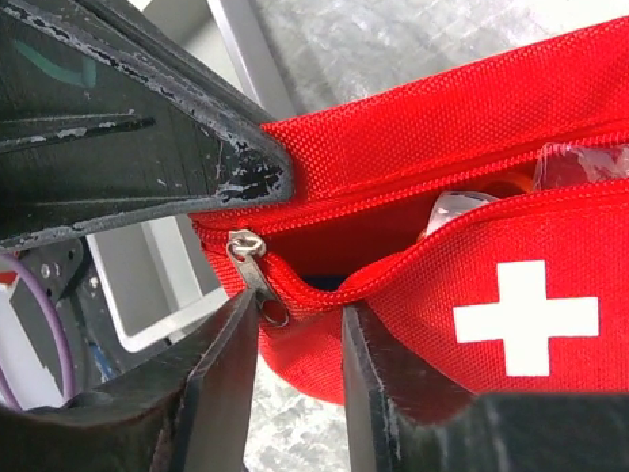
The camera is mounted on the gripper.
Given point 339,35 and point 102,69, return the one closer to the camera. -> point 102,69
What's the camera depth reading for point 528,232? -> 12.5 cm
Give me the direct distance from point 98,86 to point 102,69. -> 0.4 cm
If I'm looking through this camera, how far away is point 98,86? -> 11.3 cm
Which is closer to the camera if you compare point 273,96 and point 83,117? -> point 83,117
